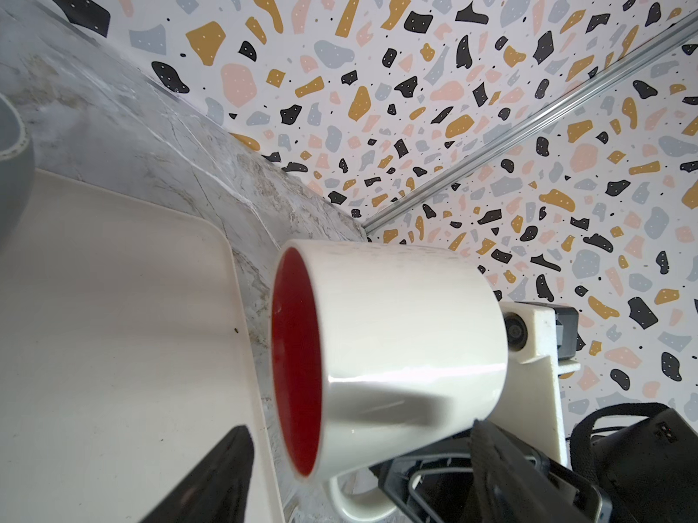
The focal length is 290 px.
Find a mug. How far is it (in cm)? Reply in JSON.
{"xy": [391, 353], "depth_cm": 8.9}
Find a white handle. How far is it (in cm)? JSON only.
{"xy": [362, 507], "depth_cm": 12.5}
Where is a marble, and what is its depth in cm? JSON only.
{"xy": [118, 135], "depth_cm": 30.7}
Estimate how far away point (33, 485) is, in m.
0.172
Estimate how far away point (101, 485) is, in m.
0.196
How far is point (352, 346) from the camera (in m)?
0.083
